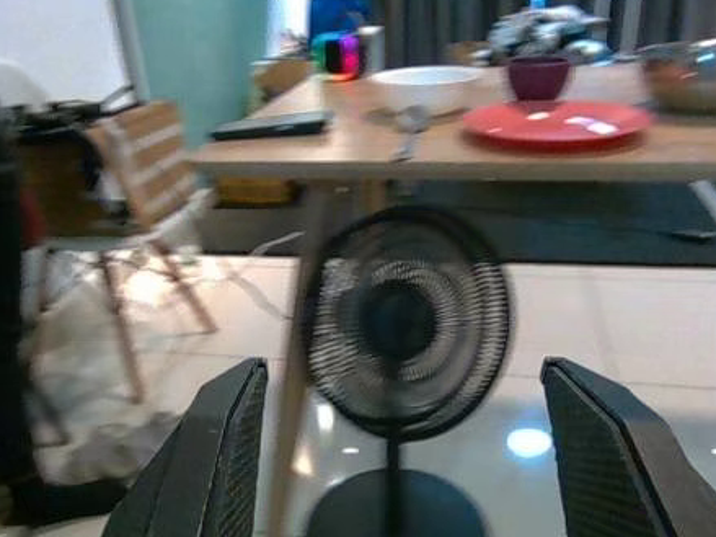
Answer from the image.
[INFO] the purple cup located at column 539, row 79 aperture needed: 0.075 metres
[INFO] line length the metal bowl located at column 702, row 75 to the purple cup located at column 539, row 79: 0.184 metres
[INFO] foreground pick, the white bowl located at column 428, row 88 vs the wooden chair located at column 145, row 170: The white bowl
